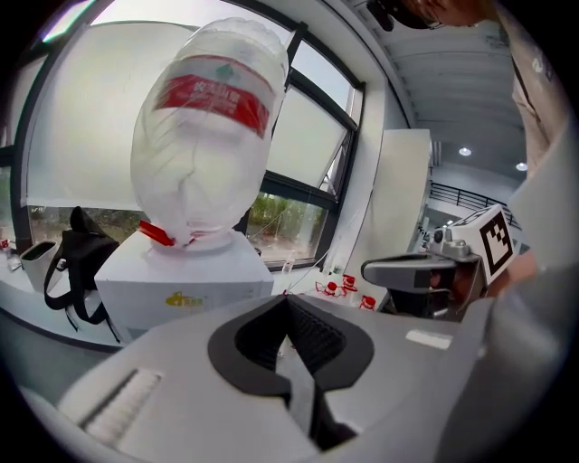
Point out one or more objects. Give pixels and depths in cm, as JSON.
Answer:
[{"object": "bottle", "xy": [208, 136], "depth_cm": 14.0}]

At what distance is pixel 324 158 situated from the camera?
46.38 inches

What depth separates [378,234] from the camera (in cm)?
100.6

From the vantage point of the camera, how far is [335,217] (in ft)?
4.385

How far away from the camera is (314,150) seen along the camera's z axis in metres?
1.081

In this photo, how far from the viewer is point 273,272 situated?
1.098 meters

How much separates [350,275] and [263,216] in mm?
936

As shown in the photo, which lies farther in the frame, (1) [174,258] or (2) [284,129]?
(2) [284,129]

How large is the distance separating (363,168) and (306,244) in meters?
0.945

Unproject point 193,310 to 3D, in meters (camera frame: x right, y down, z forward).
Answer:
(-0.149, 0.128, 0.171)

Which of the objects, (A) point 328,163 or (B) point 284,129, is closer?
(B) point 284,129

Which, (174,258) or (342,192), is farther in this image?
(342,192)

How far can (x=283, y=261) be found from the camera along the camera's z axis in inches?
47.38

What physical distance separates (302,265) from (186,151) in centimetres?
129.1

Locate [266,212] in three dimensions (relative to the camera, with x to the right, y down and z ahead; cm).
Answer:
(-16.3, -12.6, 100.8)

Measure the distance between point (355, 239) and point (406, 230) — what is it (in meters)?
0.432

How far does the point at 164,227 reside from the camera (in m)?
0.160

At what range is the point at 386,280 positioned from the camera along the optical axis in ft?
0.416
